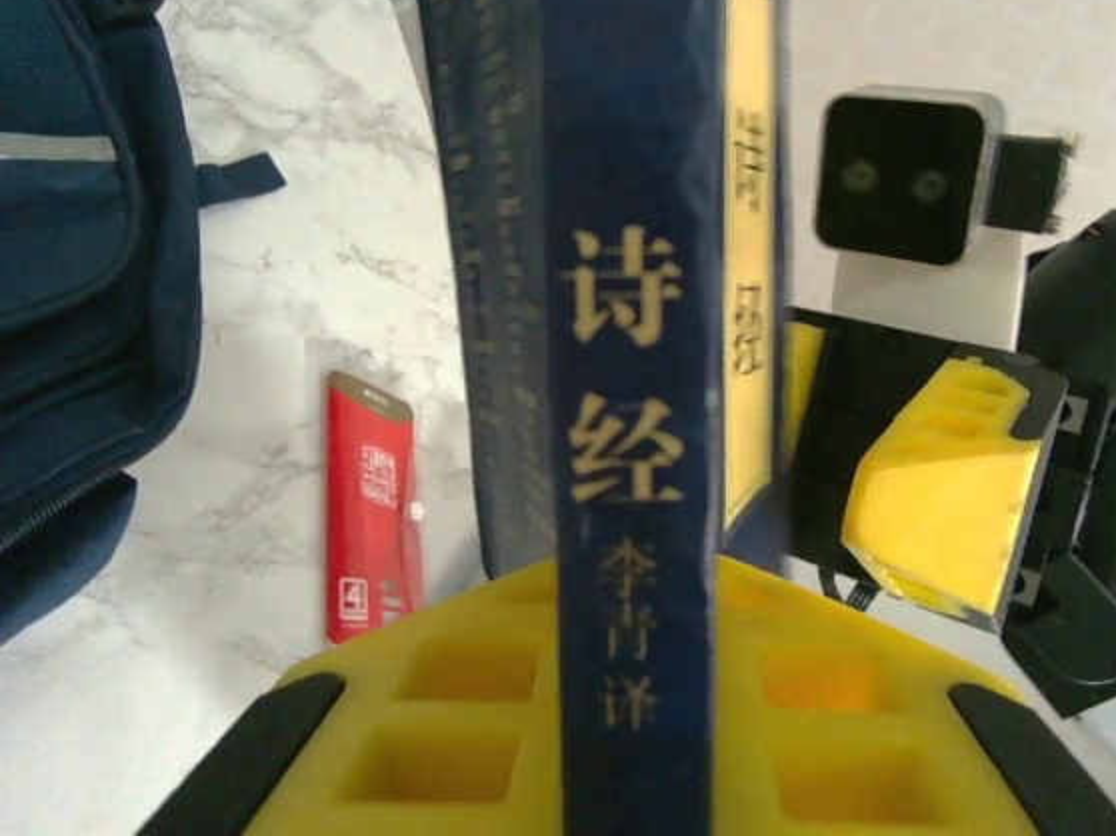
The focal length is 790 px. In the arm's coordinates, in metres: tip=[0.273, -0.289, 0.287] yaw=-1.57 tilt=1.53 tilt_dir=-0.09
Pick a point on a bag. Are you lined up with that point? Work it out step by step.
Bag: pixel (105, 187)
Going straight down, the gripper lands: left of the picture
Gap right in the picture ≈ -0.057 m (as if seen from straight overhead; perspective puts the point's pixel right of the landing spot)
Gap up in the picture ≈ 0.192 m
Picture right, in the arm's axes = (cos(yaw), sin(yaw)) = (cos(-1.57), sin(-1.57)) = (0.001, -1.000)
Picture up, in the arm's axes = (-sin(yaw), cos(yaw)) = (1.000, 0.001)
Move = gap right × picture right + gap up × picture up = -0.057 × (0.001, -1.000) + 0.192 × (1.000, 0.001) = (0.192, 0.057) m
Target = tip + move = (0.273, -0.289) + (0.192, 0.057) = (0.465, -0.232) m
Distance to move = √(0.192² + 0.057²) = 0.200 m
Lined up (within 0.02 m)? 0.200 ≥ 0.02, so no
